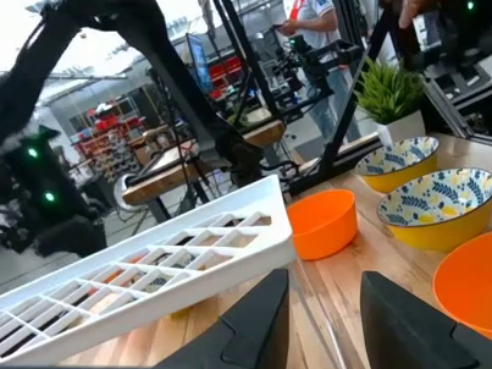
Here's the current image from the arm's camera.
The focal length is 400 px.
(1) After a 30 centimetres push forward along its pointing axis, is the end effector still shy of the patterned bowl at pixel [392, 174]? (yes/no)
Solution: Yes
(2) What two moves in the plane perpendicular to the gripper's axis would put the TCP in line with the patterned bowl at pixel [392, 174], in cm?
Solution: Right 11.8 centimetres, down 6.5 centimetres
